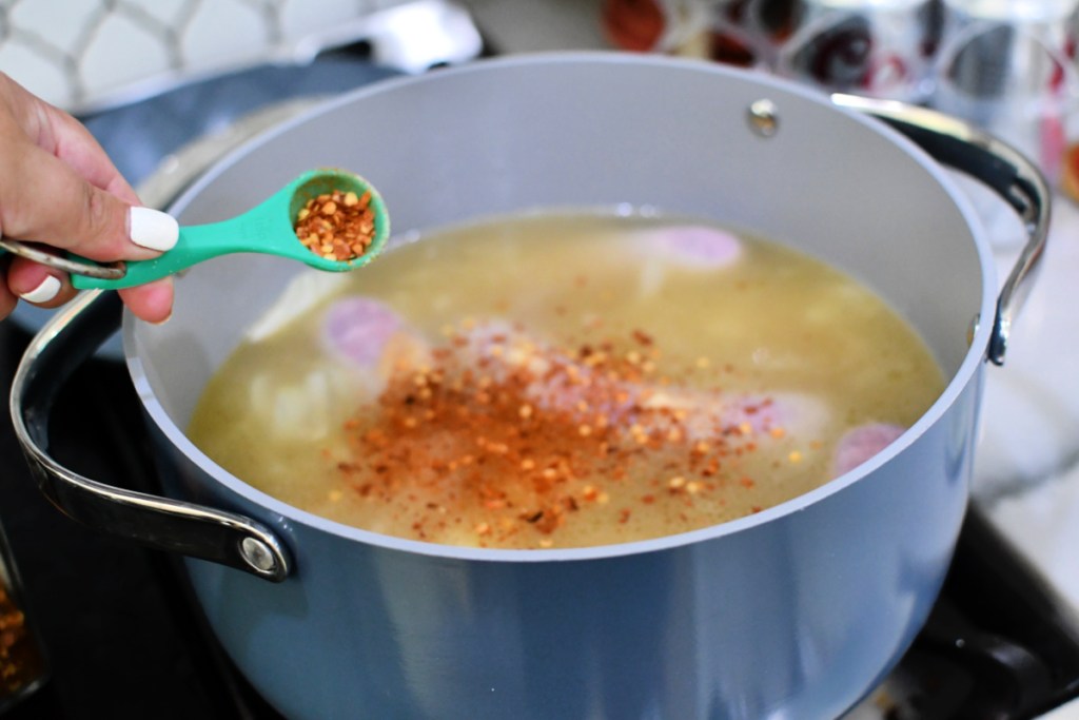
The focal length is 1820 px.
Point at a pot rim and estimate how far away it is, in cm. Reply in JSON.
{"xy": [615, 549], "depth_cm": 47.0}
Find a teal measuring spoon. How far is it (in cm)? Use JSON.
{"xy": [255, 233], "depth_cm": 55.6}
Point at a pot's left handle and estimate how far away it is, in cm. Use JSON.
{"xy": [105, 498], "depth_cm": 50.0}
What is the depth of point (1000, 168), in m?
0.61
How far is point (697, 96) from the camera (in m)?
0.70
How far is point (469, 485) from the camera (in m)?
0.61
